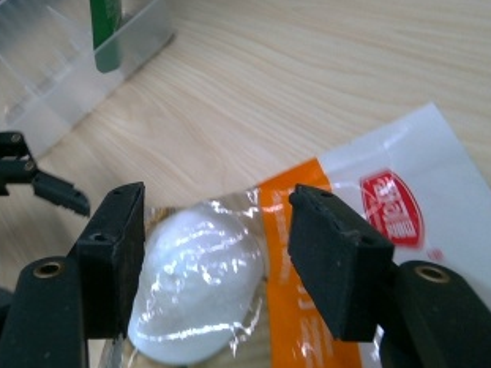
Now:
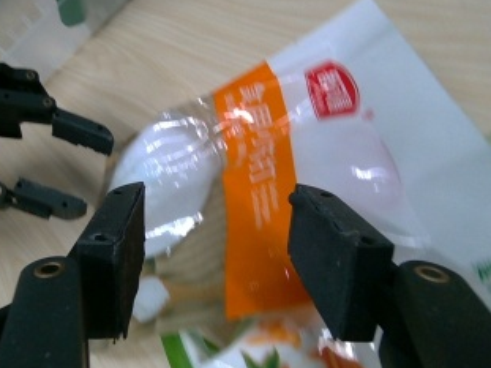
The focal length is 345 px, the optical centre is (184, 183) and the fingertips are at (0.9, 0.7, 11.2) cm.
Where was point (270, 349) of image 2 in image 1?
out of view
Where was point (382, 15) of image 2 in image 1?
[450, 131]
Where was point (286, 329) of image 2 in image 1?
out of view
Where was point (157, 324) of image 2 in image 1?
out of view
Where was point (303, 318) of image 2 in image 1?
out of view
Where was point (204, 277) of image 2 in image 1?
out of view
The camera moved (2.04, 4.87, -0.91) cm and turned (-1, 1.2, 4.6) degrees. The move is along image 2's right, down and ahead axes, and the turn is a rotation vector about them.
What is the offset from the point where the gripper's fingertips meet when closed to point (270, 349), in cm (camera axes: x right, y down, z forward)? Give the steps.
In image 1: out of view, so can't triangulate
Estimated depth ≈ 12.0 cm
Right of the camera = (x - centre x) · depth / focal length = (270 - 184) · 12.0 / 345 = 3.0 cm
Down from the camera = (y - centre y) · depth / focal length = (349 - 183) · 12.0 / 345 = 5.8 cm
From the fingertips = (right, down, depth) - fingertips = (3.0, 5.8, 12.0) - (0.9, 0.7, 11.2) = (2.1, 5.1, 0.8) cm
Between the fingers? no
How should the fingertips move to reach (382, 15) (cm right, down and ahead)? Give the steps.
In image 1: (450, 131)
Lens distortion: small
Corrected for the turn = (450, 131) rotated by (1, -1.2, -4.6) degrees = (434, 105)
Disparity in y = 105 - 15 = 90 px
Pixels from centre = 105 - 183 = -78 px
Depth = (focal length · move down - pixels from centre · move ahead) / disparity = (345 · 4.87 - (-78) · (-0.91)) / 90 = (1680.15 - 70.98) / 90 = 1609.17 / 90 = 17.9 cm
Right of the camera ≈ 10.4 cm
Down from the camera ≈ -8.8 cm
From the fingertips = (right, down, depth) - fingertips = (10.4, -8.8, 17.9) - (0.9, 0.7, 11.2) = (9.5, -9.5, 6.7) cm
Between the fingers? no
